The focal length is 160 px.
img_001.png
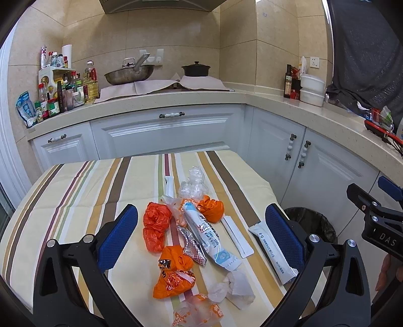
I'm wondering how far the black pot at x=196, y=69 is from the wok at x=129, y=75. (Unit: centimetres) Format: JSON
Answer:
{"estimate_cm": 41.3}
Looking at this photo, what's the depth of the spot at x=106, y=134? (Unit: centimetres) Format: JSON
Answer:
{"estimate_cm": 60.8}
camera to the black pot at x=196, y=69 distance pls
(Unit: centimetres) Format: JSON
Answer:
{"estimate_cm": 84.2}
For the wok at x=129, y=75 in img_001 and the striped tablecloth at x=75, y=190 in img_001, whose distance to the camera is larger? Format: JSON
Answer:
{"estimate": "wok"}
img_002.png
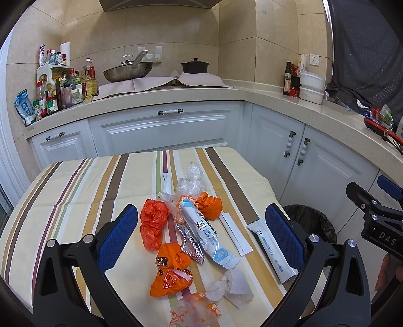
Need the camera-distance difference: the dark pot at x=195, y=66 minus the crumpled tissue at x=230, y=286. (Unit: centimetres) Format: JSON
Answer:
{"estimate_cm": 69.3}
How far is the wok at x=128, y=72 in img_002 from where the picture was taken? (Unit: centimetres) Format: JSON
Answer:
{"estimate_cm": 64.9}
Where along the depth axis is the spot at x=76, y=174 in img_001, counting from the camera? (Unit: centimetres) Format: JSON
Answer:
{"estimate_cm": 38.6}
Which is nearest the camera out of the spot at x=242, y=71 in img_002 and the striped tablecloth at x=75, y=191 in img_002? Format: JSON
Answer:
{"estimate": "striped tablecloth at x=75, y=191 in img_002"}
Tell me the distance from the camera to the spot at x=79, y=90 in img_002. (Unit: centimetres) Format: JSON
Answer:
{"estimate_cm": 55.2}
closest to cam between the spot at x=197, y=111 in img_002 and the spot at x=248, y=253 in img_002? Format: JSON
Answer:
{"estimate": "spot at x=248, y=253 in img_002"}
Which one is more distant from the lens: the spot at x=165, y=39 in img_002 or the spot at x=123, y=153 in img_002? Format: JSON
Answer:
{"estimate": "spot at x=165, y=39 in img_002"}
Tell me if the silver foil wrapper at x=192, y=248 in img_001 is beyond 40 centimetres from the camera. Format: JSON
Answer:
{"estimate": false}
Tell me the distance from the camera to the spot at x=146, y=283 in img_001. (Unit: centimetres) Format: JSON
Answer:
{"estimate_cm": 16.3}
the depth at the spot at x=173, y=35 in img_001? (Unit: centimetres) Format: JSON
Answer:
{"estimate_cm": 89.2}
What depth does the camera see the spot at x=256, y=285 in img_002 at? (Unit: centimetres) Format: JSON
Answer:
{"estimate_cm": 16.0}
